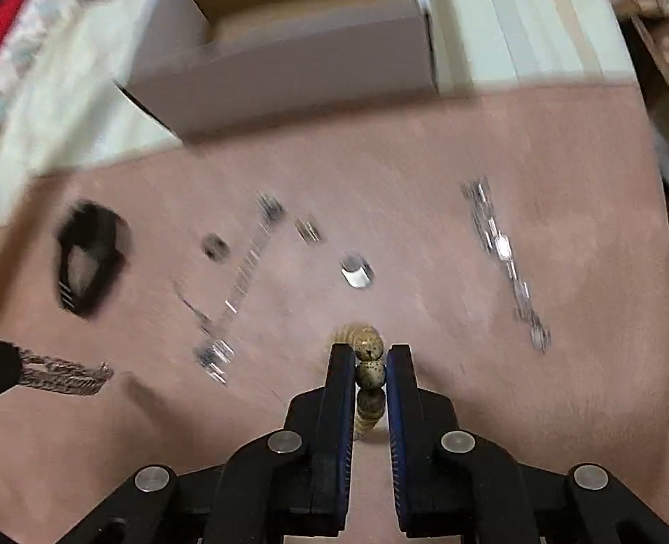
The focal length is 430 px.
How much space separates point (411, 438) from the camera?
0.088 meters

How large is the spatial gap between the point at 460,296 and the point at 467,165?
71mm

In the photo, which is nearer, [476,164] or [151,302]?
[476,164]

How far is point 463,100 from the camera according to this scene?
22.6cm

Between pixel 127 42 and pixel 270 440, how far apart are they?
0.387 metres

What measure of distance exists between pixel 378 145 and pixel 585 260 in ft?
0.418

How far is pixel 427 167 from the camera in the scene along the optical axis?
0.730ft

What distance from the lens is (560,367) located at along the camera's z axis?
0.181m

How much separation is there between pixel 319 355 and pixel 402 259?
64 millimetres

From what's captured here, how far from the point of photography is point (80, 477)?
238mm

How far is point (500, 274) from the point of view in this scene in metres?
0.199

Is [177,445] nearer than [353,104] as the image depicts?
Yes

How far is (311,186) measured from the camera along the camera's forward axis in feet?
0.783

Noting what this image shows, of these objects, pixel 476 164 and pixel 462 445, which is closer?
pixel 462 445

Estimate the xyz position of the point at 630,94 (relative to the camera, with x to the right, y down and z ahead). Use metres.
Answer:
(0.176, -0.105, 0.198)

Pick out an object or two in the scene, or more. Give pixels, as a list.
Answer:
- long silver link chain [504,253]
- tan beaded bracelet [368,363]

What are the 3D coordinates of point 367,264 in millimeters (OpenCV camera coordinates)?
(17, -4, 219)

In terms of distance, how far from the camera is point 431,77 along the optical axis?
22.3 centimetres
